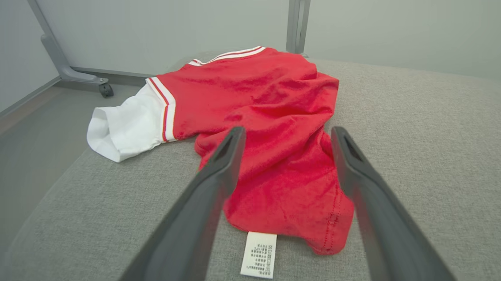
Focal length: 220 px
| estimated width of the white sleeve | 9.9 centimeters. |
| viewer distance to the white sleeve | 26.2 centimeters. |
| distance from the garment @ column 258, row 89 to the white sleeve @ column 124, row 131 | 17.4 centimeters. |
